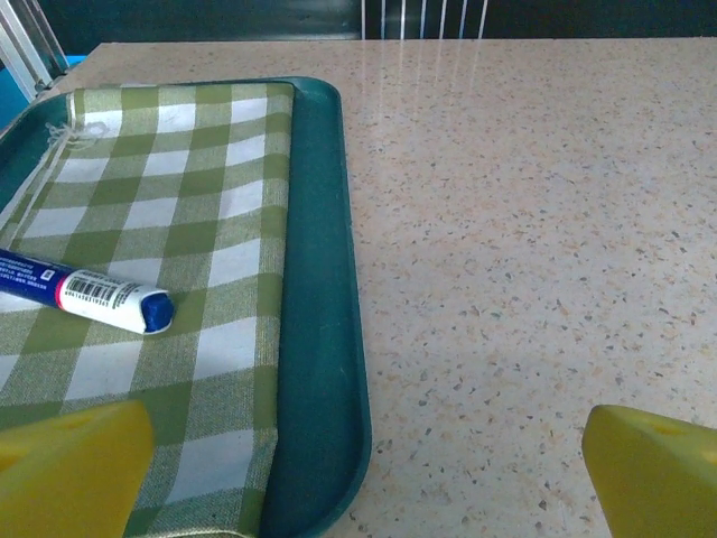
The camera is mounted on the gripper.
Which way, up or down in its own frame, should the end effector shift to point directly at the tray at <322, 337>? down
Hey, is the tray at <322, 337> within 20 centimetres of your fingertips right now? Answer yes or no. yes
